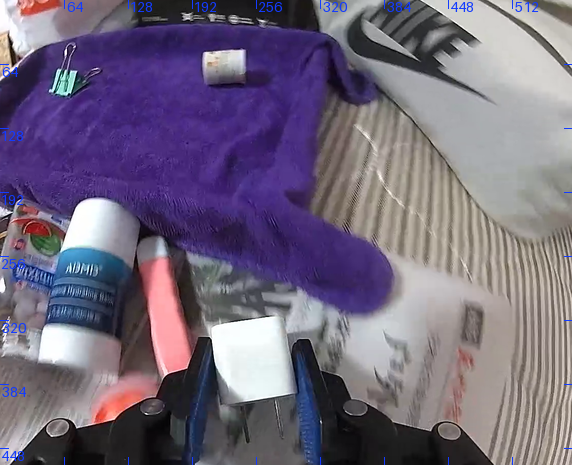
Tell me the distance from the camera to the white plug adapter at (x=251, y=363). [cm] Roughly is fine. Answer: 9 centimetres
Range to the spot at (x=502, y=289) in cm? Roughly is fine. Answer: 16 centimetres
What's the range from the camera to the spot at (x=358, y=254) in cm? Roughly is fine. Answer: 12 centimetres
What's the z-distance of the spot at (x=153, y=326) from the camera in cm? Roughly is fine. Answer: 12 centimetres
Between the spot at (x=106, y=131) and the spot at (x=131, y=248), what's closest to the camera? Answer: the spot at (x=131, y=248)
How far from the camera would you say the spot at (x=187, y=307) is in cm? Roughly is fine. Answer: 13 centimetres
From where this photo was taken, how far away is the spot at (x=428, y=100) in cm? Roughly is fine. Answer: 19 centimetres
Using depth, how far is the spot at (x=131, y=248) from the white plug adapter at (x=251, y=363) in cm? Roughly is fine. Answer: 8 centimetres
